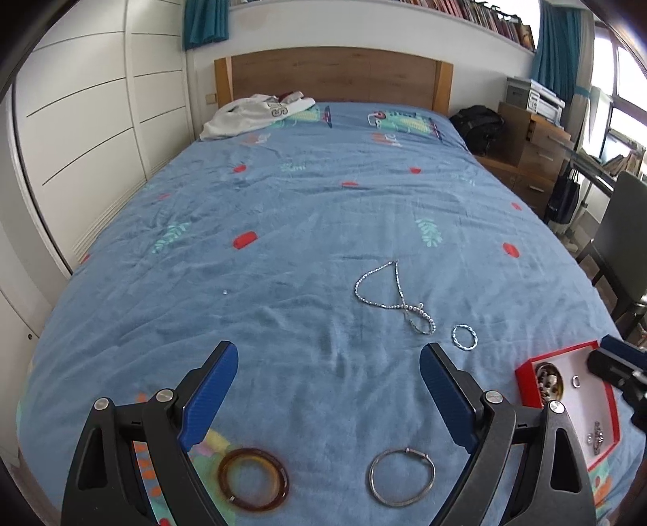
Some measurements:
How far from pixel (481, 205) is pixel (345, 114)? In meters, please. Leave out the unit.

0.875

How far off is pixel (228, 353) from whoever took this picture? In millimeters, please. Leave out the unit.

103

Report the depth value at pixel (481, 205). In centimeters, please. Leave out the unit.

57.4

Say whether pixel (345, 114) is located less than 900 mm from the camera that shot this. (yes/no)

No

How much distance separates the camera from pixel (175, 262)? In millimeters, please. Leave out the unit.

397

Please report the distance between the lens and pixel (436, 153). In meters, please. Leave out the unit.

0.884

